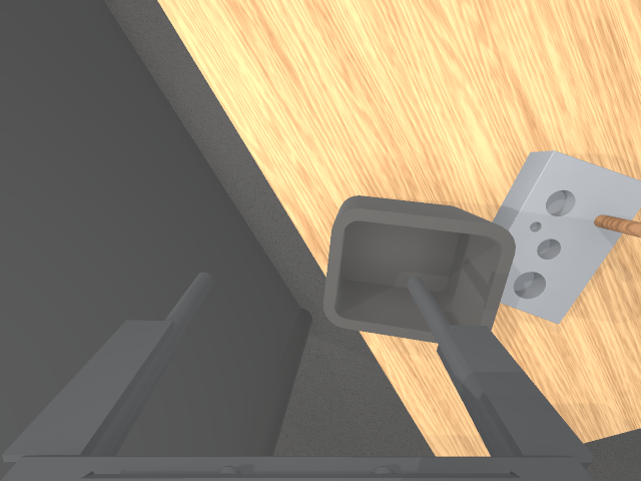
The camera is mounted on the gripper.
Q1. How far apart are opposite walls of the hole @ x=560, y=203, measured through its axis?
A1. 1.9 cm

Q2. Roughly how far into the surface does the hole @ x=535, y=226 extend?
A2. 0.5 cm

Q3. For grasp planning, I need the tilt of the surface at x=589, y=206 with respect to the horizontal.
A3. 0 degrees

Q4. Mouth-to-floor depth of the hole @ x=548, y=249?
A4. 1.2 cm

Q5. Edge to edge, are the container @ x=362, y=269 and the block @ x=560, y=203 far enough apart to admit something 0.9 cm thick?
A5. nope

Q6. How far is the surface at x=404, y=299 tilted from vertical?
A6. 0 degrees

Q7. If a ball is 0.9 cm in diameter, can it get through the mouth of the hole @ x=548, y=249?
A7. yep

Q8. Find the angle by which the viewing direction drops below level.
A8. 73 degrees

